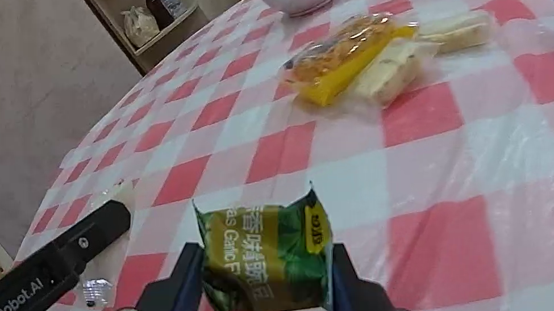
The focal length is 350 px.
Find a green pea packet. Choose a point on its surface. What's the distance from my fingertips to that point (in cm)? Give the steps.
Where the fingertips would meet: pixel (266, 260), depth ≈ 12.9 cm
Green pea packet: pixel (267, 260), depth ≈ 10.8 cm
Forward = object depth − fingertip depth = 10.8 − 12.9 = -2.1 cm
Right of the fingertips ≈ 0.0 cm
Down from the fingertips ≈ -0.6 cm
Straight-line distance = √(forward² + right² + down²) = √((-2.1)² + 0.0² + (-0.6)²) = 2.2 cm
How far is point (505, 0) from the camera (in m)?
0.254
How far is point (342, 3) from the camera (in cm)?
45.8
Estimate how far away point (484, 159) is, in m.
0.162
